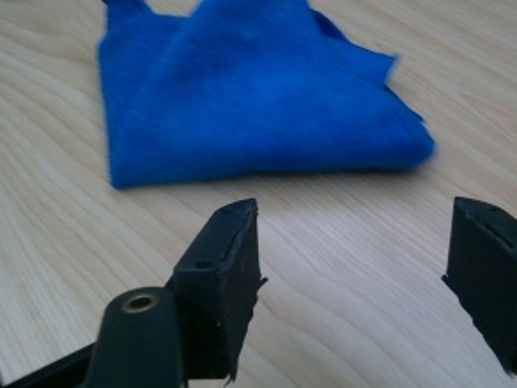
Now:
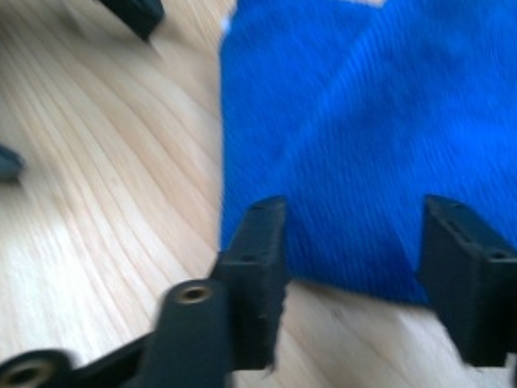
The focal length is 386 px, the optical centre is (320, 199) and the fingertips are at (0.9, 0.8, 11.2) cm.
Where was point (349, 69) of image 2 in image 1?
[168, 51]
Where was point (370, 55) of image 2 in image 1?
[182, 41]
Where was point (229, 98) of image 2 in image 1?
[105, 86]
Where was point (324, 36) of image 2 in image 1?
[157, 38]
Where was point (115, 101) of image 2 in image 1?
[28, 102]
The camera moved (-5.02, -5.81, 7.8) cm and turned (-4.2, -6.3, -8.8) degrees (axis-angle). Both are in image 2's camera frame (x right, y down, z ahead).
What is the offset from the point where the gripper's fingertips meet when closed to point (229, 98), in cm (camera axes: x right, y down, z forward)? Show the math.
Match in image 1: (105, 86)
Lens distortion: small
Corrected for the turn = (105, 86) rotated by (4.2, 6.3, 8.8) degrees = (174, 33)
Shift in y = 33 − 98 = -65 px
Pixels from centre = 33 − 199 = -166 px
Depth = (focal length × move down − pixels from centre × move ahead) / shift = (386 × (-5.81) − (-166) × 7.8) / (-65) = (-2242.66 − (-1294.8)) / (-65) = -947.86 / (-65) = 14.6 cm
Right of the camera = (x − centre x) × depth / focal length = (229 − 320) × 14.6 / 386 = -3.4 cm
Down from the camera = (y − centre y) × depth / focal length = (98 − 199) × 14.6 / 386 = -3.8 cm
From the fingertips = (right, down, depth) − fingertips = (-3.4, -3.8, 14.6) − (0.9, 0.8, 11.2) = (-4.3, -4.6, 3.4) cm
Would the fingertips close on that exact spot? no
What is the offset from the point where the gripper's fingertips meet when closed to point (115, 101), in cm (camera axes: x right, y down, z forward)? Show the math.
Match in image 1: (28, 102)
Lens distortion: small
Corrected for the turn = (28, 102) rotated by (4.2, 6.3, 8.8) degrees = (103, 41)
Shift in y = 41 − 101 = -60 px
Pixels from centre = 41 − 199 = -158 px
Depth = (focal length × move down − pixels from centre × move ahead) / shift = (386 × (-5.81) − (-158) × 7.8) / (-60) = (-2242.66 − (-1232.4)) / (-60) = -1010.26 / (-60) = 16.8 cm
Right of the camera = (x − centre x) × depth / focal length = (115 − 320) × 16.8 / 386 = -8.9 cm
Down from the camera = (y − centre y) × depth / focal length = (101 − 199) × 16.8 / 386 = -4.3 cm
From the fingertips = (right, down, depth) − fingertips = (-8.9, -4.3, 16.8) − (0.9, 0.8, 11.2) = (-9.8, -5.1, 5.6) cm
Would the fingertips close on that exact spot? no
